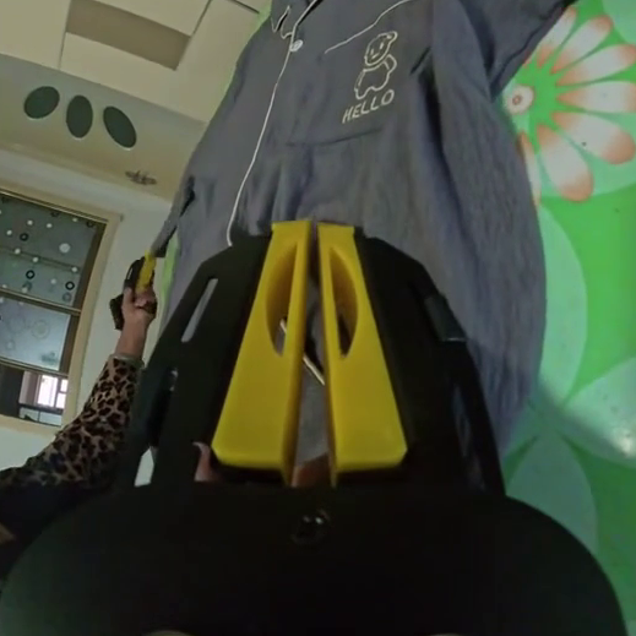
Q1. Work out which of the spot at pixel [431, 407] and the spot at pixel [113, 255] is closer to the camera. Format: JSON
A1. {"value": "spot at pixel [431, 407]"}

Q2. Work out which of the spot at pixel [32, 385] and the spot at pixel [593, 462] is closer to the camera. Format: JSON
A2. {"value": "spot at pixel [593, 462]"}

Q3. Work out which of the spot at pixel [547, 471] and the spot at pixel [207, 552] is closer to the camera. Format: JSON
A3. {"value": "spot at pixel [207, 552]"}

